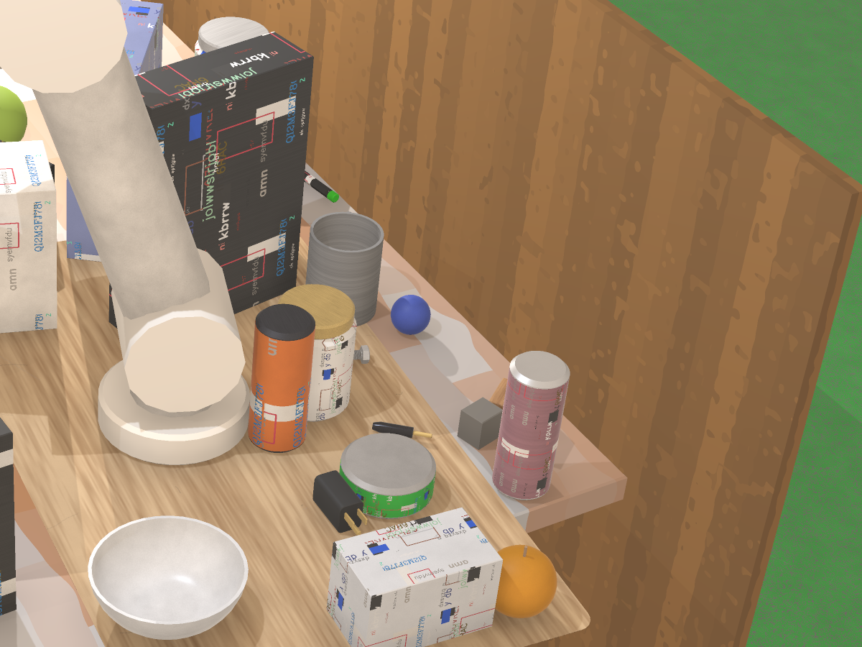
The physical length of the can at (530, 425) comes to roughly 0.5 ft.
The depth of the plug at (398, 430) is 6.1 ft.
The scene depth at the can at (530, 425) is 5.7 ft.
The bowl has a depth from the camera of 5.5 ft.
